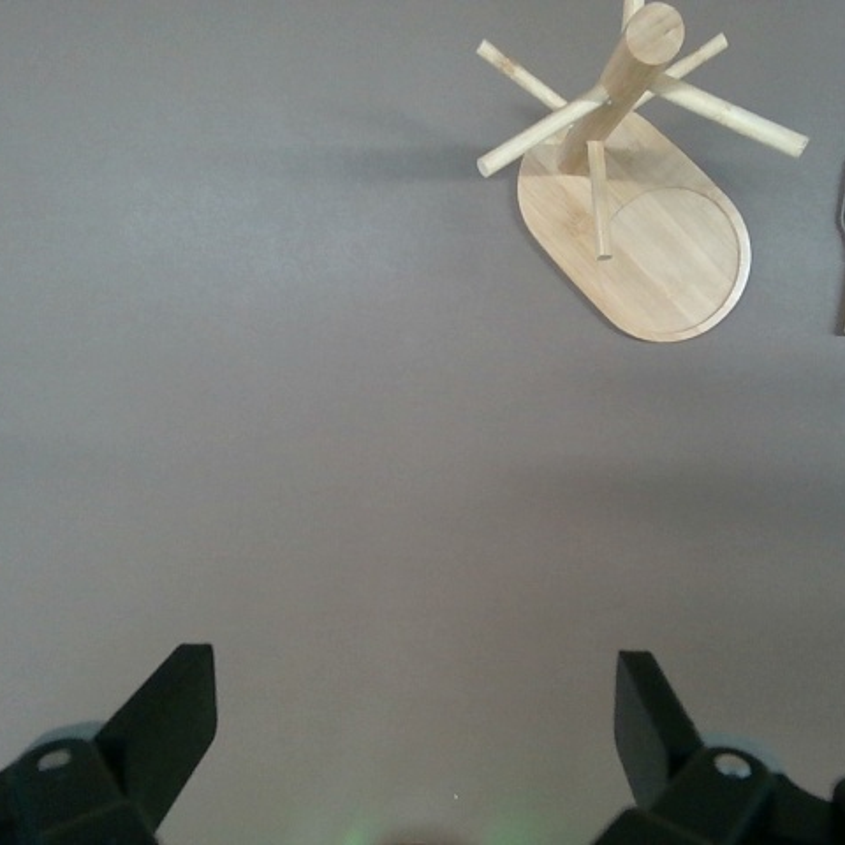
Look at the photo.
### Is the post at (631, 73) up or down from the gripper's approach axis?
up

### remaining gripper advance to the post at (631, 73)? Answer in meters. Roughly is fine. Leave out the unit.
0.16

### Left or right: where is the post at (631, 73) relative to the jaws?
right

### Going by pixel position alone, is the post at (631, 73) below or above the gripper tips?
above

